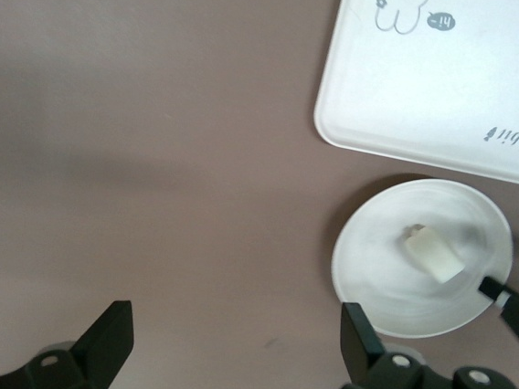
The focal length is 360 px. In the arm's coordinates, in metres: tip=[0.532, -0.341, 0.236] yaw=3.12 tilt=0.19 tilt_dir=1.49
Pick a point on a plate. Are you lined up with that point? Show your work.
Plate: at (375, 258)
Spot straight below the gripper: (251, 185)
Gap right in the image ≈ 0.147 m
Gap up in the image ≈ -0.096 m
Image right, in the arm's axes = (cos(yaw), sin(yaw)) = (cos(3.12), sin(3.12)) = (-1.000, 0.022)
Image up, in the arm's axes = (-sin(yaw), cos(yaw)) = (-0.022, -1.000)
Move = gap right · image right + gap up · image up = 0.147 · (-1.000, 0.022) + (-0.096) · (-0.022, -1.000) = (-0.145, 0.099) m
New position = tip + move = (0.532, -0.341) + (-0.145, 0.099) = (0.387, -0.242) m
Length of the move = √((-0.145)² + 0.099²) = 0.176 m
Lined up (within 0.02 m)? 0.176 ≥ 0.02, so no
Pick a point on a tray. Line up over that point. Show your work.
Tray: at (449, 68)
Spot straight below the gripper: (251, 185)
Gap right in the image ≈ 0.205 m
Gap up in the image ≈ 0.121 m
Image right, in the arm's axes = (cos(yaw), sin(yaw)) = (cos(3.12), sin(3.12)) = (-1.000, 0.022)
Image up, in the arm's axes = (-sin(yaw), cos(yaw)) = (-0.022, -1.000)
Move = gap right · image right + gap up · image up = 0.205 · (-1.000, 0.022) + 0.121 · (-0.022, -1.000) = (-0.208, -0.116) m
New position = tip + move = (0.532, -0.341) + (-0.208, -0.116) = (0.324, -0.457) m
Length of the move = √((-0.208)² + (-0.116)²) = 0.238 m
Lined up before the move (within 0.02 m)? 0.238 ≥ 0.02, so no
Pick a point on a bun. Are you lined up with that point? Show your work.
Bun: at (435, 255)
Spot straight below the gripper: (251, 185)
Gap right in the image ≈ 0.204 m
Gap up in the image ≈ -0.078 m
Image right, in the arm's axes = (cos(yaw), sin(yaw)) = (cos(3.12), sin(3.12)) = (-1.000, 0.022)
Image up, in the arm's axes = (-sin(yaw), cos(yaw)) = (-0.022, -1.000)
Move = gap right · image right + gap up · image up = 0.204 · (-1.000, 0.022) + (-0.078) · (-0.022, -1.000) = (-0.202, 0.082) m
New position = tip + move = (0.532, -0.341) + (-0.202, 0.082) = (0.330, -0.259) m
Length of the move = √((-0.202)² + 0.082²) = 0.218 m
Lined up (within 0.02 m)? 0.218 ≥ 0.02, so no
